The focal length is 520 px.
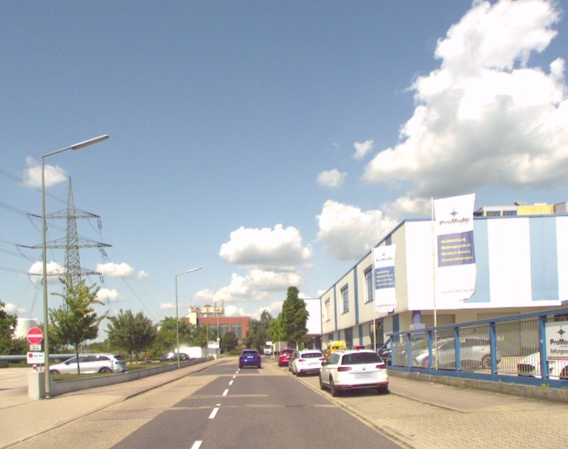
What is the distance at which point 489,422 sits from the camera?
29.9 ft

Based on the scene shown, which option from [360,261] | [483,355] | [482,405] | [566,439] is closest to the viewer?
[566,439]

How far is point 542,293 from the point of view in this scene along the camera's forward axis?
39.0 metres

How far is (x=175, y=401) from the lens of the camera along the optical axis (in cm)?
1494

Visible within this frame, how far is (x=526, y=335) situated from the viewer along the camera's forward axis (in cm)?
1305

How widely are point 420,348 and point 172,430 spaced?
13775 mm

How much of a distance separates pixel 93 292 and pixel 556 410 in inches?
830

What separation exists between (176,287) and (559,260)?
3021cm

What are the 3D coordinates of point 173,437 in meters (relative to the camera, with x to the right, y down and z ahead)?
(-1.97, 3.65, 8.41)

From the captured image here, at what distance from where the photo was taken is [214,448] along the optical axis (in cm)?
735

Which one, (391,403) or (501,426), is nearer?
(501,426)

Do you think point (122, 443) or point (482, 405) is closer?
point (122, 443)

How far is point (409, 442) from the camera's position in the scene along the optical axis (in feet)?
26.8

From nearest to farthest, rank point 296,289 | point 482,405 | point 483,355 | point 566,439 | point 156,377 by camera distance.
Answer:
point 566,439, point 482,405, point 483,355, point 156,377, point 296,289

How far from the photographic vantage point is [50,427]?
1040 centimetres

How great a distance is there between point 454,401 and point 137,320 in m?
28.1

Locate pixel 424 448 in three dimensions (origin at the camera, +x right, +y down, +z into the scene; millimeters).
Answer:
(2175, 3384, 7634)

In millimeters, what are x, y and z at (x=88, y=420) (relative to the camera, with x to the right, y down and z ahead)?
(-4764, 4563, 11471)

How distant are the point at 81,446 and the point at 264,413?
492cm

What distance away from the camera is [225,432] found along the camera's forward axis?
8.84m

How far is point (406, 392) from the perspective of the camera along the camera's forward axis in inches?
615

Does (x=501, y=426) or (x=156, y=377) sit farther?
(x=156, y=377)

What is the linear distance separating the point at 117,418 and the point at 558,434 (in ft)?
29.8
